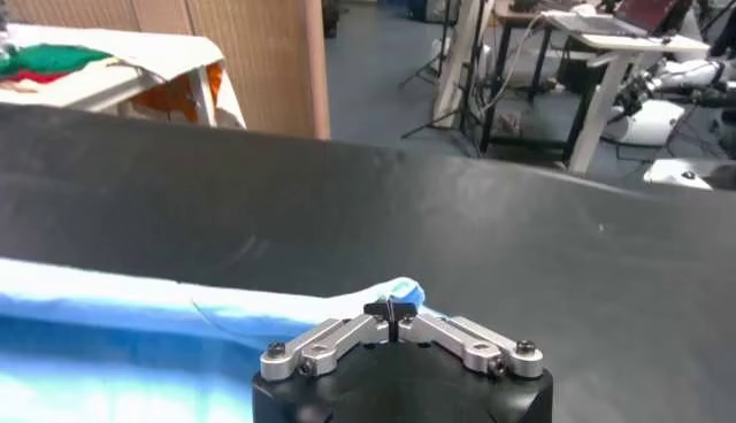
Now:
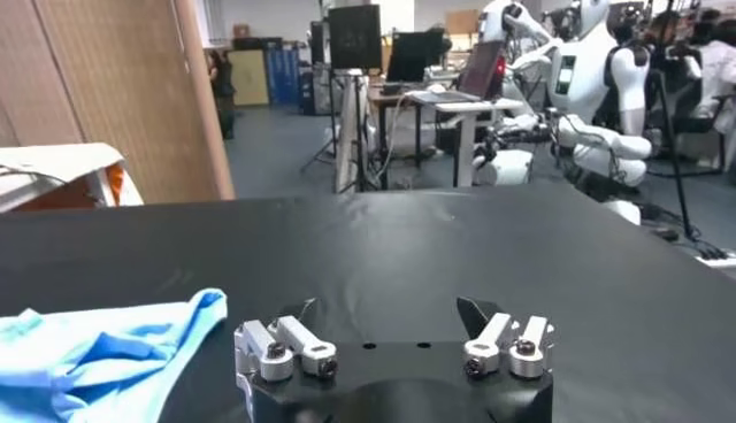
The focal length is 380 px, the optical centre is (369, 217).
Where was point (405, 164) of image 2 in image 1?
[515, 96]
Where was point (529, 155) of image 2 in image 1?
[680, 111]
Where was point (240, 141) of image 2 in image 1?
[342, 42]
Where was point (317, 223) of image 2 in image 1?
[421, 197]
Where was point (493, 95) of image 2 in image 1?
[667, 31]
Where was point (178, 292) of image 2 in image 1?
[249, 267]
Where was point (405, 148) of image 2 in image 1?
[520, 78]
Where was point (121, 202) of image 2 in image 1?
[218, 105]
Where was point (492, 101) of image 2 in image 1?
[664, 39]
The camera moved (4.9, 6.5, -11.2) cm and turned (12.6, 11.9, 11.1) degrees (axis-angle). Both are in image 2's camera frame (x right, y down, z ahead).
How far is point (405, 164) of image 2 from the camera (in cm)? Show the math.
Same point in image 1: (515, 96)
Lens distortion: small
With the camera's turn undone = (515, 96) rotated by (-12.6, -11.9, -11.1) degrees = (410, 171)
Shift in y = 171 - 164 = 7 px, too small to triangulate
Depth ≈ 362.4 cm
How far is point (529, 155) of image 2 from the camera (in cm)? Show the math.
Same point in image 1: (680, 111)
Lens distortion: small
With the camera's turn undone = (680, 111) rotated by (-12.6, -11.9, -11.1) degrees = (542, 163)
Shift in x = 542 - 529 = 13 px
Pixels from centre = 542 - 369 = 173 px
Depth = (focal length × move right - pixels from centre × move ahead) / shift = (380 × 4.9 - 173 × (-11.2)) / 13 = (1862 - (-1937.6)) / 13 = 3799.6 / 13 = 292.3 cm
